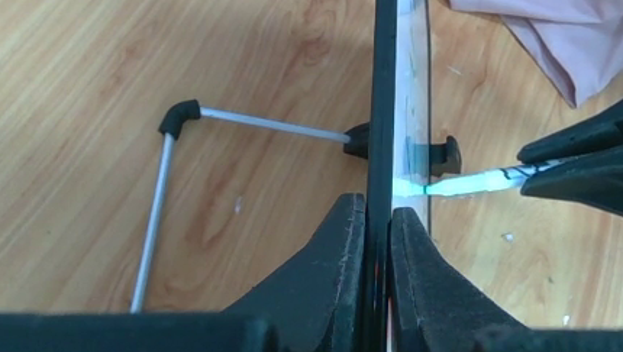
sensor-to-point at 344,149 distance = 37 cm
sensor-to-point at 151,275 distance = 31 cm
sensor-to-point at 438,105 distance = 40 cm
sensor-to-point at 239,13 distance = 37 cm
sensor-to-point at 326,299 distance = 9 cm
